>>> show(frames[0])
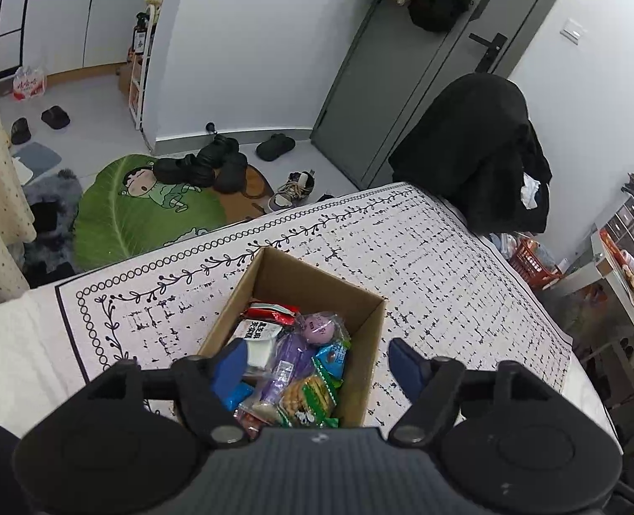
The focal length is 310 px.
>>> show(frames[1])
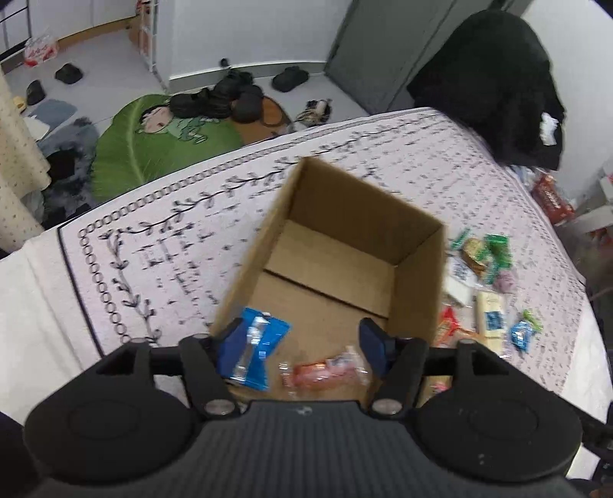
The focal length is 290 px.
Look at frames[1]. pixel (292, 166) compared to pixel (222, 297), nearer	pixel (222, 297)
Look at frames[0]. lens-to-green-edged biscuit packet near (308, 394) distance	26 centimeters
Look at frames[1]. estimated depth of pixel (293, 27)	104 centimeters
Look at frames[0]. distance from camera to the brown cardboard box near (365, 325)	35 centimeters
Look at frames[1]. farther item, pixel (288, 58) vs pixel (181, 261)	pixel (288, 58)
